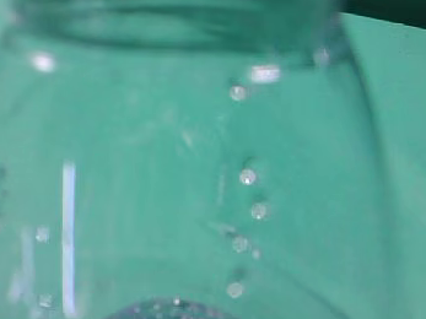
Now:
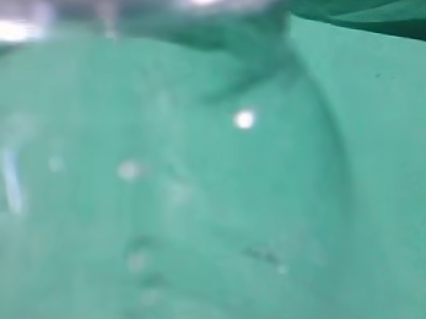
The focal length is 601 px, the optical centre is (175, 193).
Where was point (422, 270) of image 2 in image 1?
[304, 244]
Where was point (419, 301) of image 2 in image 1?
[303, 272]
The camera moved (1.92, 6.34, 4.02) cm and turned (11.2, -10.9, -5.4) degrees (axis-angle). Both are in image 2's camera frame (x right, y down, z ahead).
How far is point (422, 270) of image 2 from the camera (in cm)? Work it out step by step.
In image 1: (304, 244)
Lens distortion: small
With the camera's turn undone = (304, 244) rotated by (-11.2, 10.9, 5.4) degrees = (427, 393)
Parallax in y = 393 - 270 = 123 px
Pixels from centre = 393 - 193 = 200 px
Depth = (focal length * move down - pixels from centre * move ahead) / parallax = (601 * 6.34 - 200 * 4.02) / 123 = (3810.34 - 804) / 123 = 3006.34 / 123 = 24.4 cm
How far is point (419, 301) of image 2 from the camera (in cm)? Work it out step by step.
In image 1: (303, 272)
Lens distortion: small
With the camera's turn undone = (303, 272) rotated by (-11.2, 10.9, 5.4) degrees = (424, 425)
Parallax in y = 425 - 301 = 124 px
Pixels from centre = 425 - 193 = 232 px
Depth = (focal length * move down - pixels from centre * move ahead) / parallax = (601 * 6.34 - 232 * 4.02) / 124 = (3810.34 - 932.64) / 124 = 2877.7 / 124 = 23.2 cm
